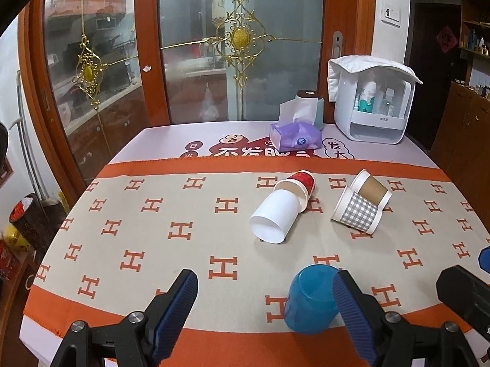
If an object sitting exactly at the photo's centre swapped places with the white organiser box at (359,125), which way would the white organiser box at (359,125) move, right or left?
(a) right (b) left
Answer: (b) left
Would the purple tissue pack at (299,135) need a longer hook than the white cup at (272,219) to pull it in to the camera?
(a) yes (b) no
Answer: (a) yes
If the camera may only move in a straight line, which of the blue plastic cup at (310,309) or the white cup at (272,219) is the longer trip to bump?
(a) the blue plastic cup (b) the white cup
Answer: (b) the white cup
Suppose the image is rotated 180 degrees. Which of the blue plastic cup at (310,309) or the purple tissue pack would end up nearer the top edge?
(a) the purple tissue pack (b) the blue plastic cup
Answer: (b) the blue plastic cup
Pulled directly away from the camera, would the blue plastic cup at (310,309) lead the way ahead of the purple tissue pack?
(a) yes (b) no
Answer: (b) no
